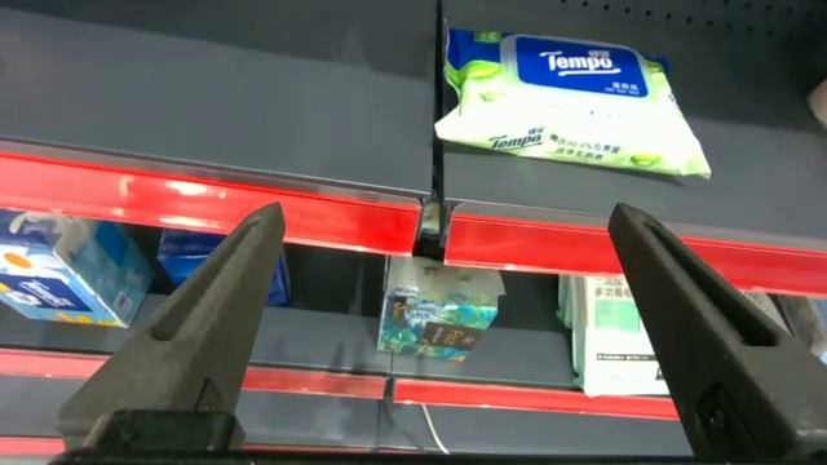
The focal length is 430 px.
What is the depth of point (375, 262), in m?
0.691
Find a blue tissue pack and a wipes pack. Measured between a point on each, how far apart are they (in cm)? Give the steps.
Blue tissue pack: at (75, 271), depth ≈ 46.6 cm
Wipes pack: at (566, 101), depth ≈ 29.5 cm
Gap in the image plane ≈ 49.6 cm
Depth gap = 46.6 - 29.5 = 17.1 cm
Distance = sqrt(gap in the image plane^2 + depth gap^2) = sqrt(49.6^2 + 17.1^2) = 52.5 cm
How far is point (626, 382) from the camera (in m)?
0.620
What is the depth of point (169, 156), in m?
0.276
